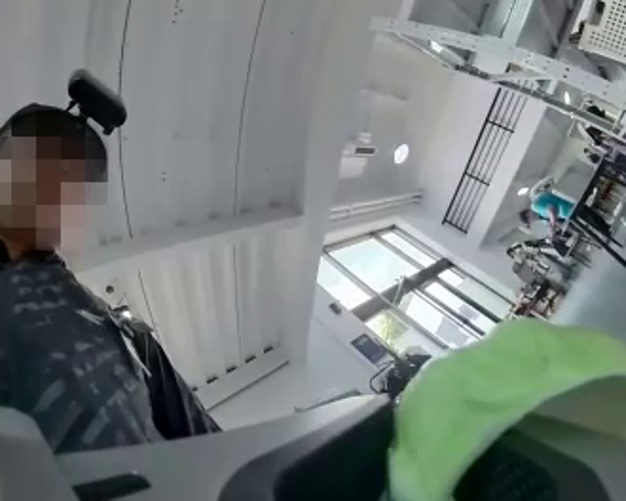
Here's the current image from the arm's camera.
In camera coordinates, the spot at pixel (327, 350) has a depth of 11.9 feet.
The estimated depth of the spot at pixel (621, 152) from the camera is 6.5 feet.
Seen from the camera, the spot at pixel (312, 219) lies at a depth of 7.9 feet.
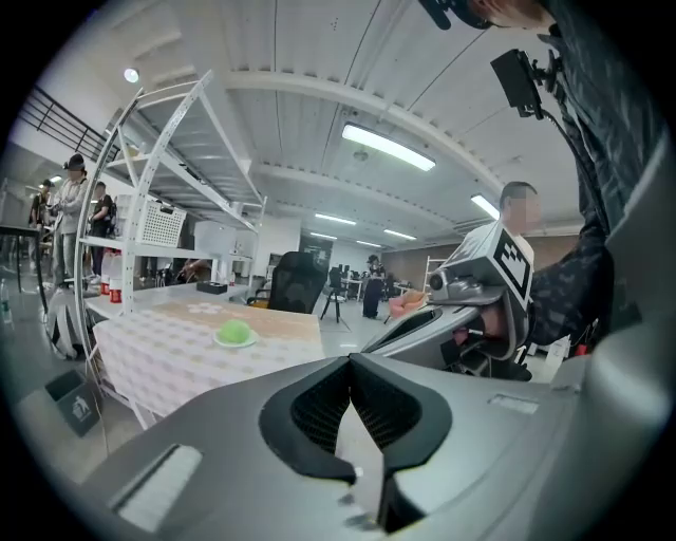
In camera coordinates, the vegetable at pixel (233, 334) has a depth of 1.4 feet.
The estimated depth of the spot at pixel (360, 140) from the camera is 4.9 feet.
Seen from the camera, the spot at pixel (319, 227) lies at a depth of 17.8 feet.
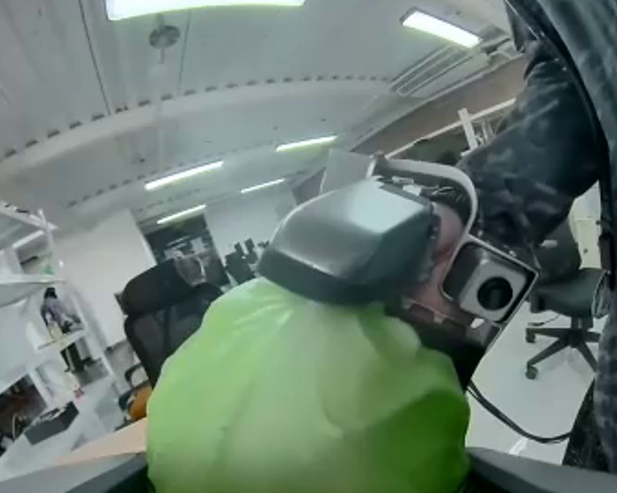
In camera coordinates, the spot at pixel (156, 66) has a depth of 6.0 feet.
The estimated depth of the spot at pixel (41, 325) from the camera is 5.0 feet.
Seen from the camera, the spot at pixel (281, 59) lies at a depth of 9.3 feet.
